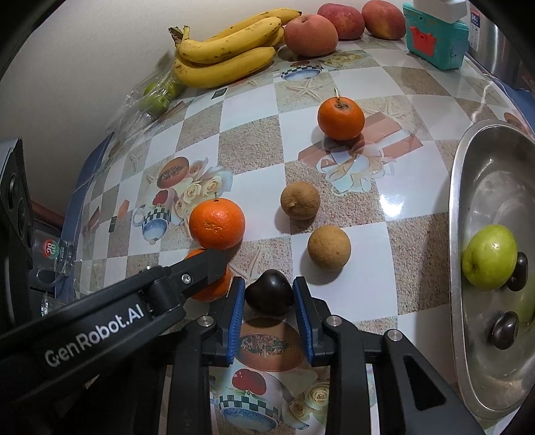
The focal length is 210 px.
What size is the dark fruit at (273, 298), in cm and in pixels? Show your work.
Physical size ≈ 2.7 cm
Edge pixels: (256, 279), (287, 313)
Apparent size = sqrt((287 - 256)^2 + (313 - 279)^2) = 46 px
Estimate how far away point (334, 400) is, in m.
0.042
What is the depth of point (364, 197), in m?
0.127
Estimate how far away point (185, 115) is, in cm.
24.2
